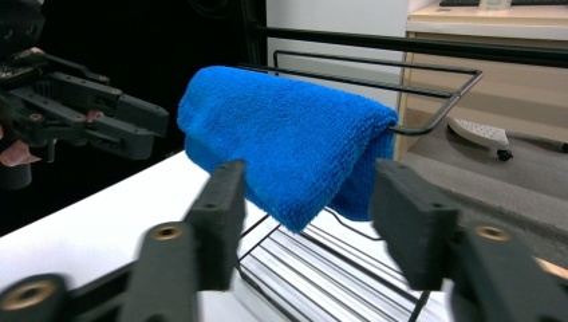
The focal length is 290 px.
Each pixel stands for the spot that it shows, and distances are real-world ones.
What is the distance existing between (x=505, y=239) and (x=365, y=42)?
1140 millimetres

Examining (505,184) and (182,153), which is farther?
(505,184)

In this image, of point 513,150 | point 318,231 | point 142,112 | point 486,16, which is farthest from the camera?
point 513,150

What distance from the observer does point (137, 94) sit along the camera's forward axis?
1382 mm

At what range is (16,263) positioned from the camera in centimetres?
43.7

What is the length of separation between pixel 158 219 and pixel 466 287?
503mm

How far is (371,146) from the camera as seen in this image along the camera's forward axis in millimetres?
153

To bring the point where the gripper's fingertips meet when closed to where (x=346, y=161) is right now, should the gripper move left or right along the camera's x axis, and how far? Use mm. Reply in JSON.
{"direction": "right", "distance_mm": 23}

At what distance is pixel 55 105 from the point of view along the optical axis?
0.20m

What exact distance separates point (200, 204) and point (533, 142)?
2123 millimetres

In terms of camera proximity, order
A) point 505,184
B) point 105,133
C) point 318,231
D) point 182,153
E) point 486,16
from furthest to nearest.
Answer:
point 505,184 → point 486,16 → point 182,153 → point 318,231 → point 105,133

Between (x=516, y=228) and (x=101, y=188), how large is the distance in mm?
1925

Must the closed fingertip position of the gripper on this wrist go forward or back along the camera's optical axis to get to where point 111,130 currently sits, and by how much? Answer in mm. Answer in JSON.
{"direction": "forward", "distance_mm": 95}

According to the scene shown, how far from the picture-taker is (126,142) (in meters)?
0.21

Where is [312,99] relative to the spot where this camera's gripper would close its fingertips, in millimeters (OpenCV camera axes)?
(8, -41, 55)

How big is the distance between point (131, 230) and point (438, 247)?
19.90 inches

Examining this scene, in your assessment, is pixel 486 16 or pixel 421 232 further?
pixel 486 16

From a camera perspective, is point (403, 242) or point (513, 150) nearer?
point (403, 242)

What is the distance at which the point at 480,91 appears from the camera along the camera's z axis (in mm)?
1194

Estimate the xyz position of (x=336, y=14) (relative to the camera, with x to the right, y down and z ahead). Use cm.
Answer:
(26.1, -71.4, 141.4)

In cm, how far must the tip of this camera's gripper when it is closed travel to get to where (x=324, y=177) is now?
3.9

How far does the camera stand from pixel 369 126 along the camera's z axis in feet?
0.48

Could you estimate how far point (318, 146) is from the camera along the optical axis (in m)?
0.16

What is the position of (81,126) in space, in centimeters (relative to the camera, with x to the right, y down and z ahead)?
(-13.8, -2.3, 19.7)

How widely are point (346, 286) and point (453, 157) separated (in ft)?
4.96

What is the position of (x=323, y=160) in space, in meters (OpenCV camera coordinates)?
(0.021, 0.000, 0.152)

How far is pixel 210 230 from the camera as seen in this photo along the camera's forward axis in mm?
72
